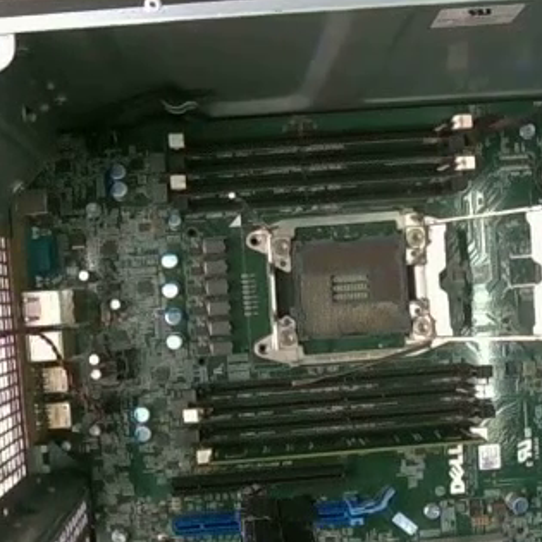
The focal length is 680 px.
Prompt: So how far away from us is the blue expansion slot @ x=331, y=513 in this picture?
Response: Roughly 352 mm from the viewpoint.

